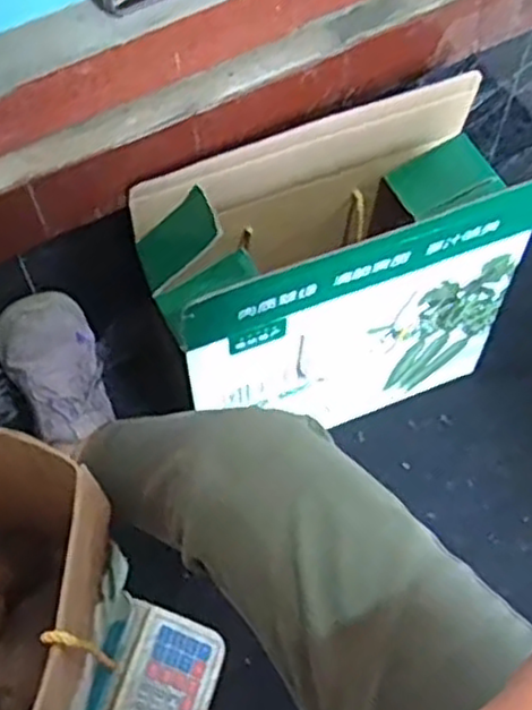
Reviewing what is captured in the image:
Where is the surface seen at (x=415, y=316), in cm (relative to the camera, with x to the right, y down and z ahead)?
(14.9, -3.7, 83.4)

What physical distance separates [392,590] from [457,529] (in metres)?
0.444

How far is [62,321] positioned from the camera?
2.670 ft

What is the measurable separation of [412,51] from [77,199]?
1.078 ft

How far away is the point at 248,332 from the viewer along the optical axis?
73.0cm

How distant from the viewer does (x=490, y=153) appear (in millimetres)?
1046

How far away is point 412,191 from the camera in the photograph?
86.5 centimetres

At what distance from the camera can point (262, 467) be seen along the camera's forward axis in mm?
494

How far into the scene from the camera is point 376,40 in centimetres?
73.0

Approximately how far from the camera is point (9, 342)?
0.788m

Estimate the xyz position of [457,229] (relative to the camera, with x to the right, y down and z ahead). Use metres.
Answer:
(0.162, -0.106, 0.716)

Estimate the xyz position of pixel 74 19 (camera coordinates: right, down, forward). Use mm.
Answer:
(-146, -252, 625)

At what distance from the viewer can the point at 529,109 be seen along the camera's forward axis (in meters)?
1.034

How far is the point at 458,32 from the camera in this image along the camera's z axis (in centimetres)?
76.3
